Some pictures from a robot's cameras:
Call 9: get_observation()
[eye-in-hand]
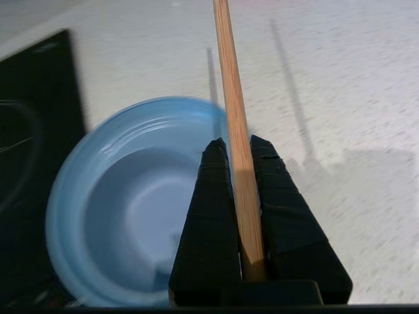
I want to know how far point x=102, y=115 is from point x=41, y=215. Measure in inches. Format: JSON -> {"value_in": 5.1}
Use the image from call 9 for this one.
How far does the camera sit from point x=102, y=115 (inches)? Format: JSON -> {"value_in": 13.3}
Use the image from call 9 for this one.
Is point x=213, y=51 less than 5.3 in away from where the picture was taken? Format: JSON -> {"value": false}
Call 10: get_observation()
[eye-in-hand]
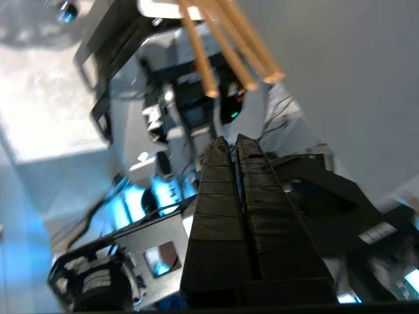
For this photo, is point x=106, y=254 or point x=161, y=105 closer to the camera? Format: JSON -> {"value": "point x=106, y=254"}
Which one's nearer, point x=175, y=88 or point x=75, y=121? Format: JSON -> {"value": "point x=175, y=88"}
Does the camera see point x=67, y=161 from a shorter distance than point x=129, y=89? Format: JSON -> {"value": false}
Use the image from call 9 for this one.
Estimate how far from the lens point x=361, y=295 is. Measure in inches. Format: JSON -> {"value_in": 7.7}
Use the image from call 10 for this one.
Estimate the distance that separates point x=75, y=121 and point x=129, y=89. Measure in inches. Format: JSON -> {"value_in": 15.6}
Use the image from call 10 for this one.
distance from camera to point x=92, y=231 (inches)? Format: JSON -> {"value_in": 64.3}
